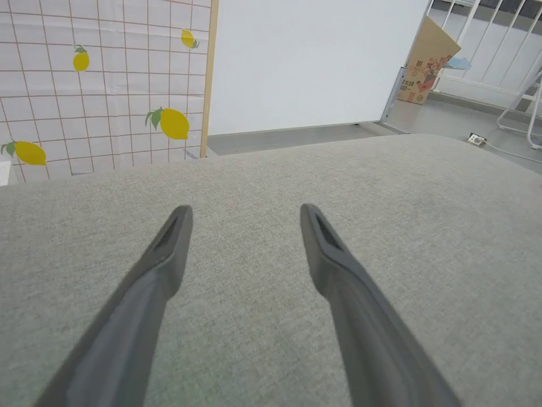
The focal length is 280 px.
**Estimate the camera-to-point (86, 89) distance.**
50.5cm

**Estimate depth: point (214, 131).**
93.2cm

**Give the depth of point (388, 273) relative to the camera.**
17.1cm

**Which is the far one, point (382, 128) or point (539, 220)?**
Point (382, 128)

